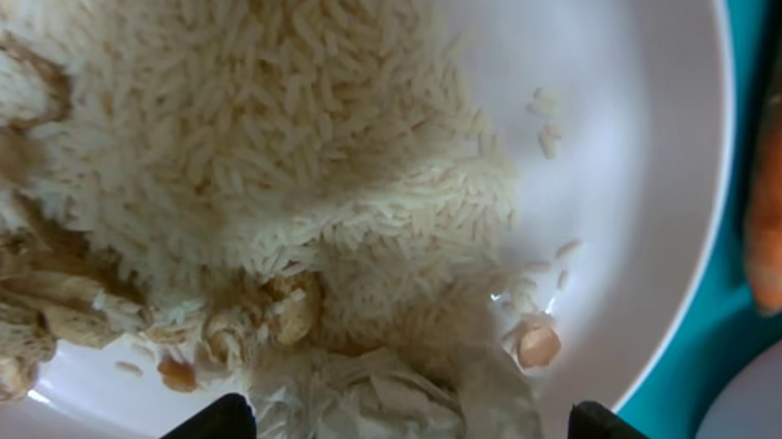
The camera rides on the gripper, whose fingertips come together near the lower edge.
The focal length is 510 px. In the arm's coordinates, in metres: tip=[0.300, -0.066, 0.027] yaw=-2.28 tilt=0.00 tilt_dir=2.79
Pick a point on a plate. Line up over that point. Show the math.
Plate: at (646, 194)
Spot straight below the gripper: (408, 421)
Gap right in the image ≈ 0.047 m
Gap up in the image ≈ 0.038 m
Image right, in the arm's axes = (cos(yaw), sin(yaw)) = (cos(-2.28), sin(-2.28)) = (-0.651, -0.759)
Image up, in the arm's axes = (-sin(yaw), cos(yaw)) = (0.759, -0.651)
Move = gap right × image right + gap up × image up = 0.047 × (-0.651, -0.759) + 0.038 × (0.759, -0.651) = (-0.002, -0.060) m
Goal = tip + move = (0.300, -0.066) + (-0.002, -0.060) = (0.298, -0.126) m
Distance to move = √((-0.002)² + (-0.060)²) = 0.060 m
Lined up before moving (within 0.02 m)? 0.060 ≥ 0.02, so no
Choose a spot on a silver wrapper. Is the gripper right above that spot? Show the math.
Silver wrapper: at (398, 438)
Spot straight below the gripper: (408, 421)
Gap right in the image ≈ -0.002 m
Gap up in the image ≈ 0.001 m
Image right, in the arm's axes = (cos(yaw), sin(yaw)) = (cos(-2.28), sin(-2.28)) = (-0.651, -0.759)
Image up, in the arm's axes = (-sin(yaw), cos(yaw)) = (0.759, -0.651)
Move = gap right × image right + gap up × image up = -0.002 × (-0.651, -0.759) + 0.001 × (0.759, -0.651) = (0.002, 0.001) m
Goal = tip + move = (0.300, -0.066) + (0.002, 0.001) = (0.302, -0.065) m
Distance to move = √(0.002² + 0.001²) = 0.002 m
Lined up (within 0.02 m)? 0.002 < 0.02, so yes
